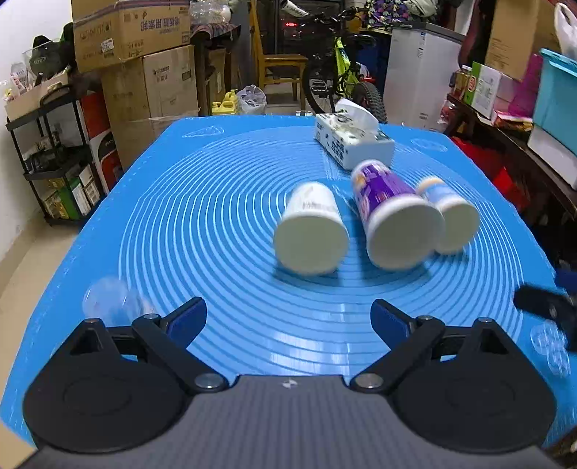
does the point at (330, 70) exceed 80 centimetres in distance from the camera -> Yes
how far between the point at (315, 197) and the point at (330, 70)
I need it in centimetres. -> 141.9 centimetres
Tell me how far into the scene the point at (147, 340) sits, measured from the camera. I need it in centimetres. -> 7.4 centimetres
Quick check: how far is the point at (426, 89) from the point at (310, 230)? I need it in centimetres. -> 145.0 centimetres
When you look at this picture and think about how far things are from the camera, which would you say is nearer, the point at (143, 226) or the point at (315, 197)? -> The point at (315, 197)
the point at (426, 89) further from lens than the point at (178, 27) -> Yes
